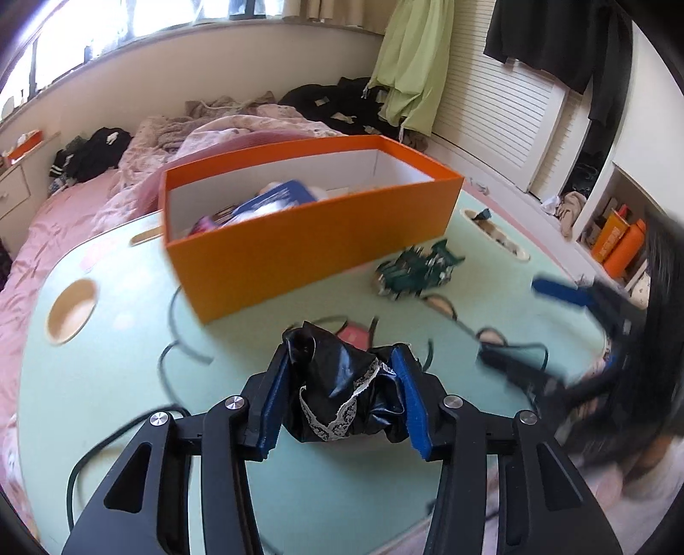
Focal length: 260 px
(1) which of pixel (508, 306) and the orange box at (307, 247) does the camera see from farther away
Solution: pixel (508, 306)
(2) Determine whether pixel (355, 398) or pixel (282, 453) is closer to the camera.
Solution: pixel (355, 398)
(3) distance camera pixel (294, 177)
No need to be exact.
Solution: around 263 mm
(4) Taking depth into account, what's the distance between pixel (131, 433) and pixel (260, 310)? No need to be exact.
Solution: around 123 mm
(5) Tell me the distance between the camera and pixel (260, 310). No need to be exact.
Solution: around 178 mm
(6) Pixel (131, 433) and pixel (385, 160): which of them is farther from the lens?
Solution: pixel (385, 160)
